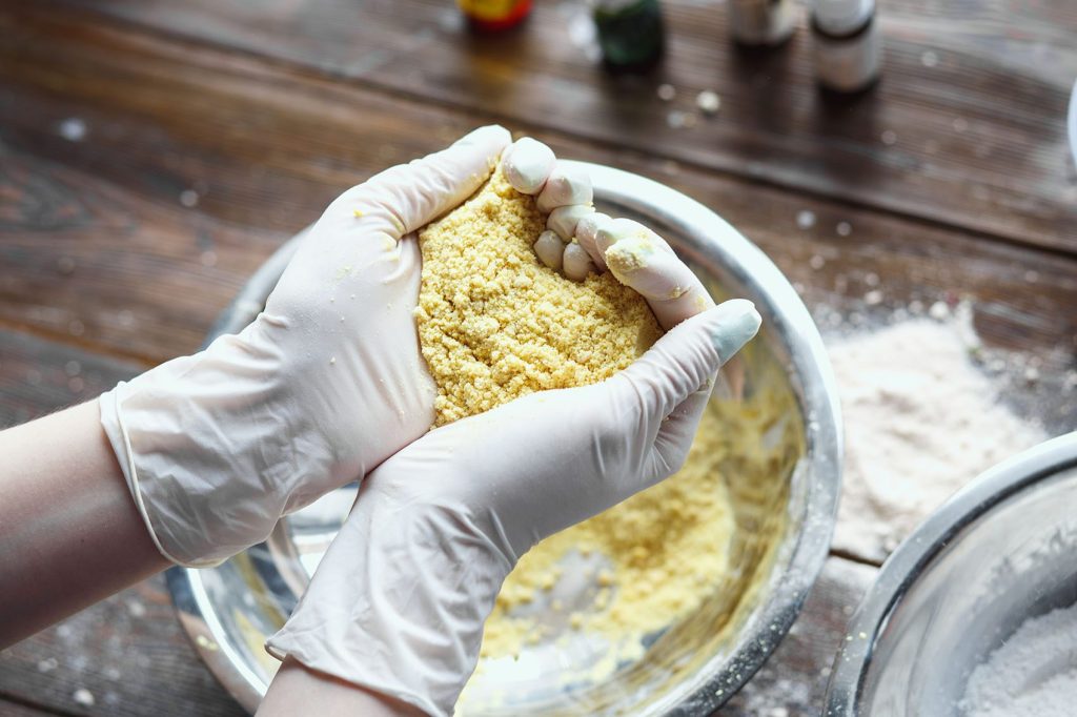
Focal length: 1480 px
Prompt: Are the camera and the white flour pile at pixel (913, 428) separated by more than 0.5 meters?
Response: Yes.

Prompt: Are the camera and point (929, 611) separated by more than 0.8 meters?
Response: No.

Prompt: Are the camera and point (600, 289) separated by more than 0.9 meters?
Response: No.

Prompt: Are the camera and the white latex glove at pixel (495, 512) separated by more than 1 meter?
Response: No.

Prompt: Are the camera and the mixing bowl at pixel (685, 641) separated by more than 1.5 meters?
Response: No.

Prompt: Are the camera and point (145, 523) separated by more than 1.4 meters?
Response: No.

